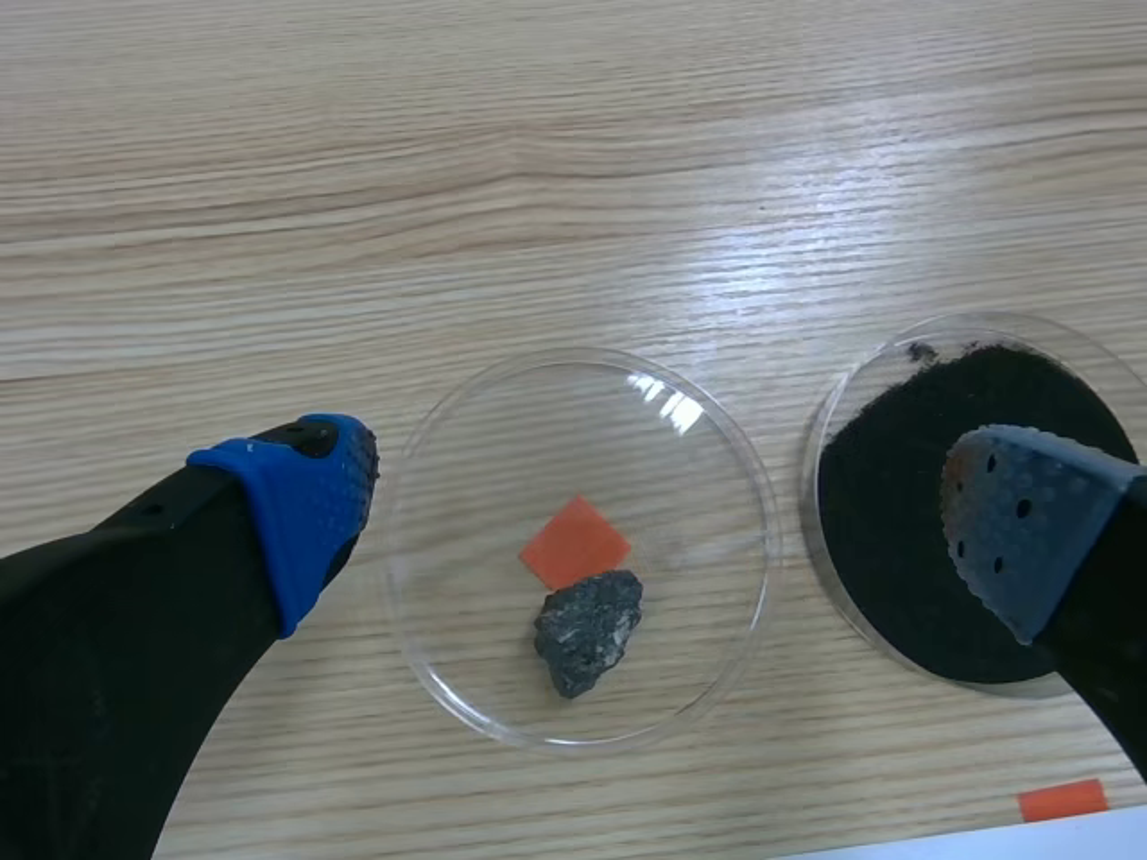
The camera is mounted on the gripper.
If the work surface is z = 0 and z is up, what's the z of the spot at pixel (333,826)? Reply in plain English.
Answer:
It's 0.0cm up.
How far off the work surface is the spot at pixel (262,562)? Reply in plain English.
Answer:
Its height is 8.2cm.
